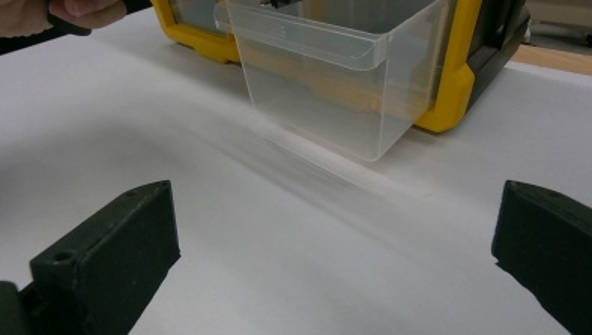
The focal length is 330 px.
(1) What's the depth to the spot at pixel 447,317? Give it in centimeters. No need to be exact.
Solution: It's about 15 centimeters away.
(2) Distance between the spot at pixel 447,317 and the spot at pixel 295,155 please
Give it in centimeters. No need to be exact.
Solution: Best guess: 14 centimeters.
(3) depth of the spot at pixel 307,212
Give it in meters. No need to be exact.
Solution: About 0.20 meters from the camera.
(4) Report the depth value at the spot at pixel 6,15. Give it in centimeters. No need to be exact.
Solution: The camera is 21 centimeters from the spot at pixel 6,15.
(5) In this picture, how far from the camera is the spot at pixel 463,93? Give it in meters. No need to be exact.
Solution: Approximately 0.21 meters.
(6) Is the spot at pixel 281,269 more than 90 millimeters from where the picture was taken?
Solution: yes
